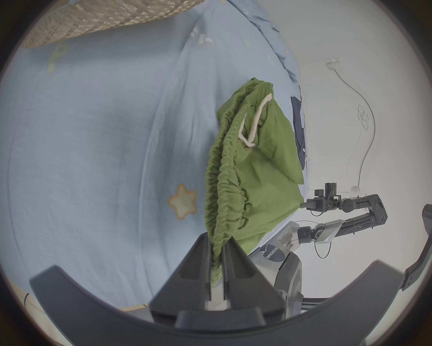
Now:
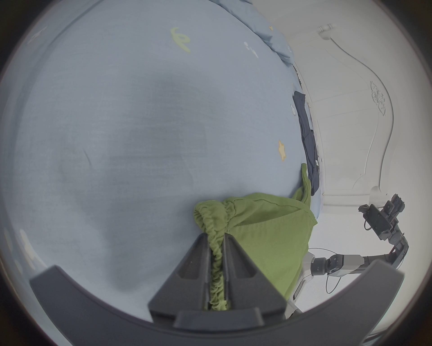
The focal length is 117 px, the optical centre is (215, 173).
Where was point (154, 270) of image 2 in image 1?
[238, 83]
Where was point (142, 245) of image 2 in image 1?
[238, 75]
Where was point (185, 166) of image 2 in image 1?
[249, 72]
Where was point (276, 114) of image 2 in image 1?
[278, 91]
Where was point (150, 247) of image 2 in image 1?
[239, 78]
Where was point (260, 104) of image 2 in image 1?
[270, 81]
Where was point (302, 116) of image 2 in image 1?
[295, 111]
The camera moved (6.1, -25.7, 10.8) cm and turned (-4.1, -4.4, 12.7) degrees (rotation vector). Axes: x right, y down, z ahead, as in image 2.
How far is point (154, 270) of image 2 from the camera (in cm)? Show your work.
Match in image 1: (238, 83)
Lens distortion: too large to triangulate
Estimated depth ~ 6.2 cm
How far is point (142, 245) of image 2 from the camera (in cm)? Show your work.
Match in image 1: (238, 75)
Lens distortion: too large to triangulate
Estimated depth ~ 6.1 cm
